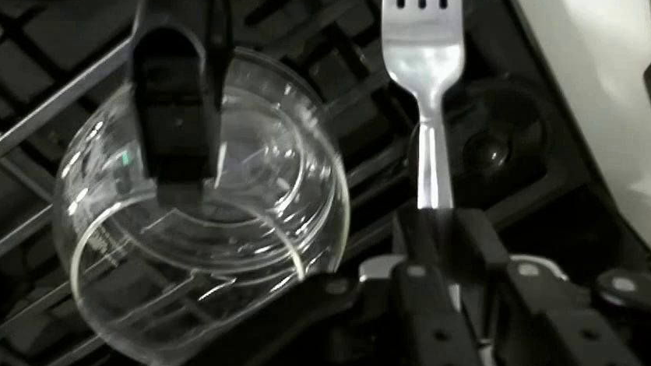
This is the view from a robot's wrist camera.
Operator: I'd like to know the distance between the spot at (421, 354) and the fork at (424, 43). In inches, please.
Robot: around 4.6 in
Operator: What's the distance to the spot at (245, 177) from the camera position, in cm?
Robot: around 28.5 cm
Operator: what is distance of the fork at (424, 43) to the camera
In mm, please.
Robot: around 182 mm
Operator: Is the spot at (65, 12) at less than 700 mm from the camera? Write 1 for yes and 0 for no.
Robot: 1
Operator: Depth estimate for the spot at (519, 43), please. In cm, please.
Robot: around 36.2 cm
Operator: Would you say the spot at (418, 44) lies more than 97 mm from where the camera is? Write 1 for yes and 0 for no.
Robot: 1
